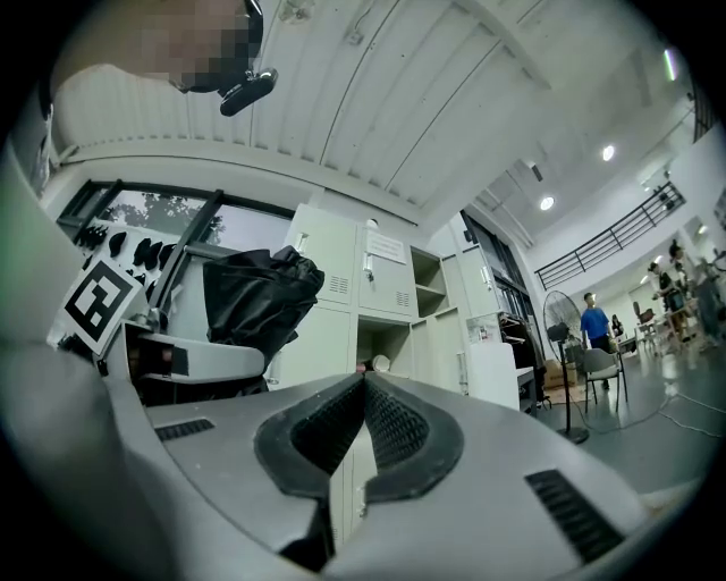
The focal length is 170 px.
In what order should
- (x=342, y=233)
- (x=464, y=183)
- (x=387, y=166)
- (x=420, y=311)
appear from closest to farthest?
1. (x=342, y=233)
2. (x=420, y=311)
3. (x=464, y=183)
4. (x=387, y=166)

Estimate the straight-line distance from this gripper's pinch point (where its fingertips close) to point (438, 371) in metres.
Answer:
0.534

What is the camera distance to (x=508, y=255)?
425.8 cm

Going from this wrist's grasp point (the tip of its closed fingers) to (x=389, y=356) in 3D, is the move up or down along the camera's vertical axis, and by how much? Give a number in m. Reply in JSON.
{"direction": "down", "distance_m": 0.297}

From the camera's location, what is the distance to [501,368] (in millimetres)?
798

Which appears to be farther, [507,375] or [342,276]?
[507,375]

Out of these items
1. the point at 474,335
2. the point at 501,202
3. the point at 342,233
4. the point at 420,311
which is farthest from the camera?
the point at 501,202

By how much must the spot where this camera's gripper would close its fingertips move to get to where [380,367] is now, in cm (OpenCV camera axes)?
(8.1, 32.6, 67.3)

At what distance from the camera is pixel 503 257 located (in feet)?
12.757

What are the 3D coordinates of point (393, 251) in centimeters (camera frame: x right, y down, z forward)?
(14.3, -19.3, 85.8)

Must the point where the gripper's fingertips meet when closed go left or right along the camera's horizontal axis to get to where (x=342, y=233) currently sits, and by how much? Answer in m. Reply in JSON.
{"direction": "left", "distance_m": 0.101}

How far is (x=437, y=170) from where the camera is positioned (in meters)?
1.472

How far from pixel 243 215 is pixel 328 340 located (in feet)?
5.526

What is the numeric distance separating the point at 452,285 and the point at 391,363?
561mm

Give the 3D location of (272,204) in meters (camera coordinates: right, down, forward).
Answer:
(-0.951, -0.864, 1.523)

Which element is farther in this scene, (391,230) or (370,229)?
(391,230)

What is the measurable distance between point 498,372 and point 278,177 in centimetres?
224.1

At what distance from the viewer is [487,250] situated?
11.416ft

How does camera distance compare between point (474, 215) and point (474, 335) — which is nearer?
point (474, 335)

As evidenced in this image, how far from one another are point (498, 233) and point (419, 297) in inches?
209.07

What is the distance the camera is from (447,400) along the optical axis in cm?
6.9

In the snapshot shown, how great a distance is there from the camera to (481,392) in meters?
0.668

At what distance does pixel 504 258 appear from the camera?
3894 mm

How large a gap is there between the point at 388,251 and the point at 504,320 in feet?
6.909

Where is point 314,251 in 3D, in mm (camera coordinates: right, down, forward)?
(-203, -150, 659)

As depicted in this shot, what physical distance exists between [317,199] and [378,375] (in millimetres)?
1631

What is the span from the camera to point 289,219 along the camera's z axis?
1614 millimetres
